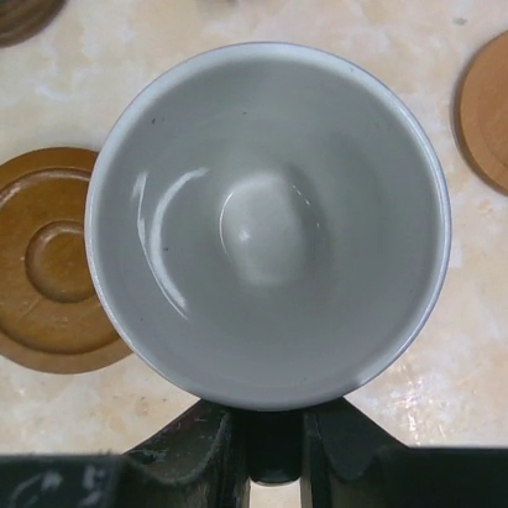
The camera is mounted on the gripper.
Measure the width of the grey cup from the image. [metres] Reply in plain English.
Around 0.072 meters, I'd say.
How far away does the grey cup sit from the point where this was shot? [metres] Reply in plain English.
About 0.122 meters from the camera.
